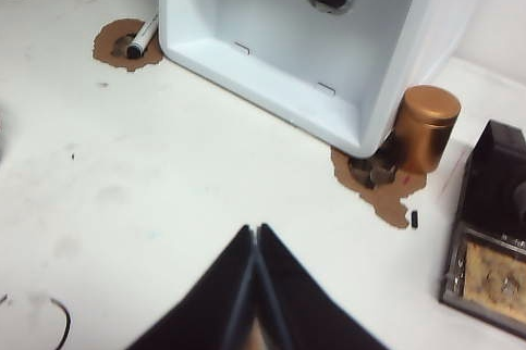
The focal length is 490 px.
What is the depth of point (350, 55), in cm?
44.5
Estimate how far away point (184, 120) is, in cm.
46.1
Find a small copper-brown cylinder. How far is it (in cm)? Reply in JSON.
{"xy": [429, 109], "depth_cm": 40.7}
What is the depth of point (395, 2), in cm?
36.9
